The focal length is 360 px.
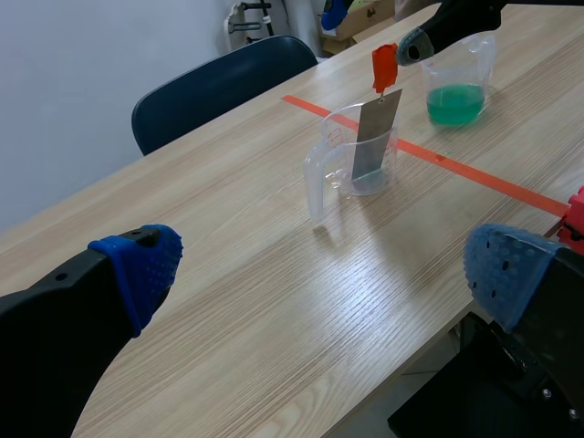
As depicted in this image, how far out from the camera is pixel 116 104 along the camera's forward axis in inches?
42.98

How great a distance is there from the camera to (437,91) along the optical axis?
0.482m

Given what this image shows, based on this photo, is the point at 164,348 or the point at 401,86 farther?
the point at 401,86

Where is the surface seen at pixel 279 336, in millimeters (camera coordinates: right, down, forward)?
(-14, 103, 337)

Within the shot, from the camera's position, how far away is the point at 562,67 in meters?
0.540

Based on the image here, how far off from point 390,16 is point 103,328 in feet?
8.935

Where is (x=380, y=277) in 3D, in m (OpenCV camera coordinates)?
(0.084, 0.051, 0.355)

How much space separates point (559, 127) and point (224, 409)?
50.3cm

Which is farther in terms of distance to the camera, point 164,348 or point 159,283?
point 164,348

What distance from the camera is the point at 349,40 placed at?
2.238 meters

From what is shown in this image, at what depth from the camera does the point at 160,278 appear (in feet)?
0.328

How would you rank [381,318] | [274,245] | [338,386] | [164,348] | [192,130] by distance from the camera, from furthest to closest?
[192,130]
[274,245]
[164,348]
[381,318]
[338,386]

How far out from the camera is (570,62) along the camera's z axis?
544 mm

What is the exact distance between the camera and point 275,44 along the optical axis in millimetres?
793

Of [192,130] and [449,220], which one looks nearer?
[449,220]

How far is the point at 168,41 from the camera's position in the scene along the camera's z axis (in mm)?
1459

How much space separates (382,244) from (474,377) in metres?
0.297

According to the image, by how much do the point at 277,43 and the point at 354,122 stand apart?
45.8cm

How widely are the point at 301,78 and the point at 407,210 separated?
0.473 metres

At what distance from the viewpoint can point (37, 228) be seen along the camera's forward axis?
0.589m

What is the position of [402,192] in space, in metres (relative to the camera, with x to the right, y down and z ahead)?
(0.131, -0.042, 0.434)

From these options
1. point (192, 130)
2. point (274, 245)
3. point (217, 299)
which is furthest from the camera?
point (192, 130)

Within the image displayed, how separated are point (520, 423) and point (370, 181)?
37.9cm
